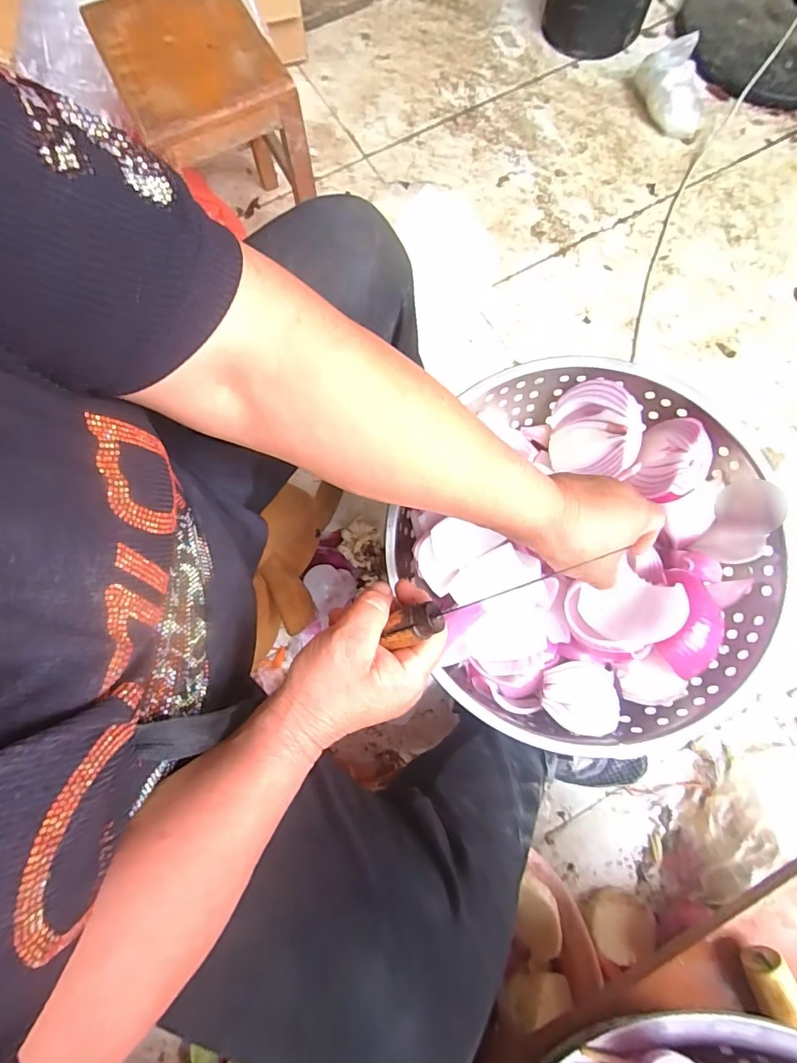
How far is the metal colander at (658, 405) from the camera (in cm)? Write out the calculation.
Endpoints: (383, 555), (786, 555)
True size ≈ 34.9 cm
Apparent size = 786 − 383 = 403 px
Focal length ≈ 470 px
Distance from the camera = focal length × true size / apparent size = 470 × 34.9 / 403 = 40.7 cm
